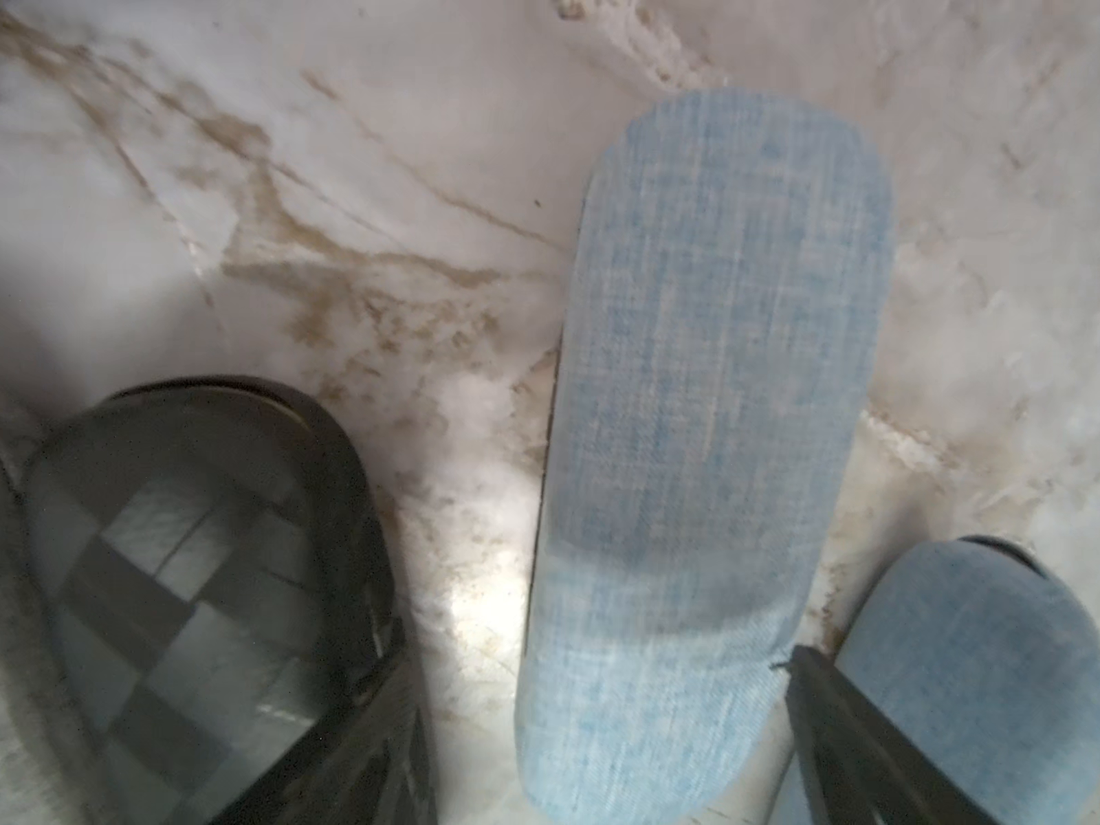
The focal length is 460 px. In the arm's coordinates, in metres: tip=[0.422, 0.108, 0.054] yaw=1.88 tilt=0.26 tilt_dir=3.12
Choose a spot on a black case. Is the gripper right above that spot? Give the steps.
Black case: at (202, 557)
Where the gripper would land: (600, 617)
Offset right in the image ≈ -0.077 m
Offset up in the image ≈ 0.025 m
Image right, in the arm's axes = (cos(yaw), sin(yaw)) = (cos(1.88), sin(1.88)) = (-0.304, 0.953)
Image up, in the arm's axes = (-sin(yaw), cos(yaw)) = (-0.953, -0.304)
Move = offset right × image right + offset up × image up = -0.077 × (-0.304, 0.953) + 0.025 × (-0.953, -0.304) = (0.000, -0.081) m
New position = tip + move = (0.422, 0.108) + (0.000, -0.081) = (0.422, 0.027) m
Distance to move = √(0.000² + (-0.081)²) = 0.081 m
Lined up (within 0.02 m)? 0.081 ≥ 0.02, so no
